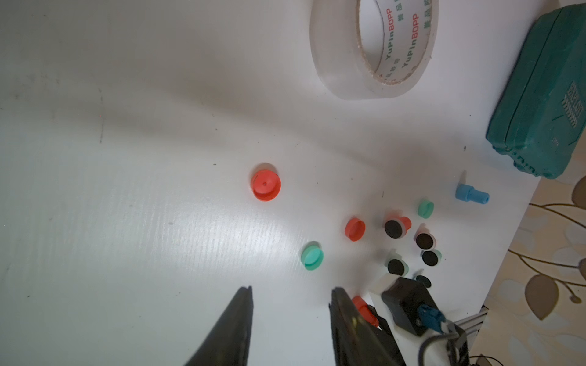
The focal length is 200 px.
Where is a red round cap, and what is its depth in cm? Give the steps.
Location: (265, 183)
Edges: (259, 171), (273, 199)
Size in the image = √((273 − 259)² + (199 − 171)²) = 31 px
Physical size ≈ 2.7 cm
Depth = focal length × physical size ÷ size in the image = 200 × 2.7 ÷ 31 = 17.4 cm
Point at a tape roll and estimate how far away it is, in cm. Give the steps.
Location: (355, 79)
Edges: (311, 49), (432, 49)
Size in the image = 432 − 311 = 121 px
Physical size ≈ 10.2 cm
Depth = focal length × physical size ÷ size in the image = 200 × 10.2 ÷ 121 = 16.9 cm
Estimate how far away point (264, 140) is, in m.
0.176
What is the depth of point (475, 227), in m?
0.421
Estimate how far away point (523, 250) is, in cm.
58.7
